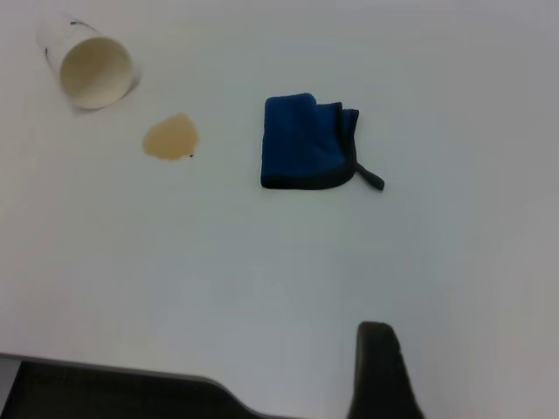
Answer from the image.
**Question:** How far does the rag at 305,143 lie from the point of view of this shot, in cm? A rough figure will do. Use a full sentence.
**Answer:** In camera coordinates, the rag at 305,143 has a depth of 59 cm.

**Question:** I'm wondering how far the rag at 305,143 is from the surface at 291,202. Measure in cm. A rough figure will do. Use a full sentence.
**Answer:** Going straight from the surface at 291,202 to the rag at 305,143 covers 7 cm.

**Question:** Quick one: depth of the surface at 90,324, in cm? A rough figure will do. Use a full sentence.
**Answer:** Along the camera's viewing axis, the surface at 90,324 is 50 cm out.

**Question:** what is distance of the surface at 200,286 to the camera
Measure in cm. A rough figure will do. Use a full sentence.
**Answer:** By my estimate, the surface at 200,286 is 51 cm from the camera.

